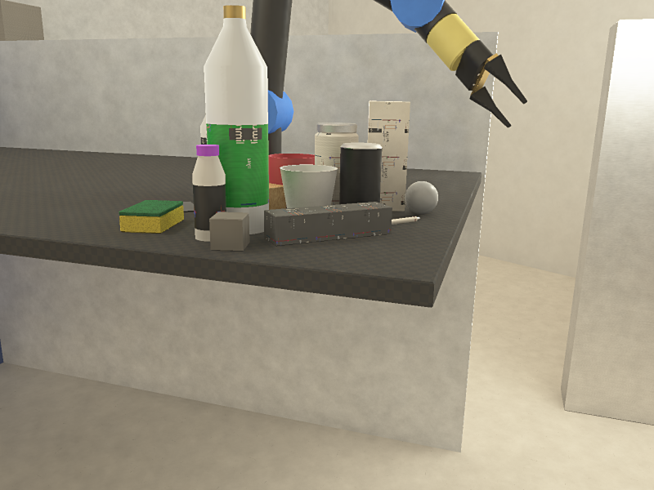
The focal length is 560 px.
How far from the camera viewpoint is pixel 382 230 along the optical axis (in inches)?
31.98

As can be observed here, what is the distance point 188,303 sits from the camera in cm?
192.9

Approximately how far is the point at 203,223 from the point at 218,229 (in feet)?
0.183

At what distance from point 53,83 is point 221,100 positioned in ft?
4.635

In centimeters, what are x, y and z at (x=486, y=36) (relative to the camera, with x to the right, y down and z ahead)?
(41.2, -53.8, 143.8)

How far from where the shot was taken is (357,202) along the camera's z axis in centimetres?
87.7

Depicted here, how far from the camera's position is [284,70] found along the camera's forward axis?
1.096 m

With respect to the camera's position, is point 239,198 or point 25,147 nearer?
point 239,198

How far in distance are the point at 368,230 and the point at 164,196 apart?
0.484 metres

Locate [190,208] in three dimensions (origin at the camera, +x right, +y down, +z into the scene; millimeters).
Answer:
(-238, -63, 970)

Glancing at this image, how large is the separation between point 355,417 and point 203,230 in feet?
4.101

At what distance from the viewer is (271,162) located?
999mm

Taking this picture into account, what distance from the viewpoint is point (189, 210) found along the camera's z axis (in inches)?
37.66

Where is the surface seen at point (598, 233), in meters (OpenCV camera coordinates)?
(0.880, -0.038, 1.812)

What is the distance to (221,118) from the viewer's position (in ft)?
2.498

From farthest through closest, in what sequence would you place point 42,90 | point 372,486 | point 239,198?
point 42,90, point 372,486, point 239,198

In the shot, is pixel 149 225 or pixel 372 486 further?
pixel 372 486

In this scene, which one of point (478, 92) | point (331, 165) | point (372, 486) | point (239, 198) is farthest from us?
point (372, 486)

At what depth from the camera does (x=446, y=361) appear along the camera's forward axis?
5.537 feet

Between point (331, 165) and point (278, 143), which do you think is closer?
point (331, 165)

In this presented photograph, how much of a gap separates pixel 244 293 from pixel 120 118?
2.318ft

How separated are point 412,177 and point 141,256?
2.759 ft

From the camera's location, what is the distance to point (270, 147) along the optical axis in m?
1.114
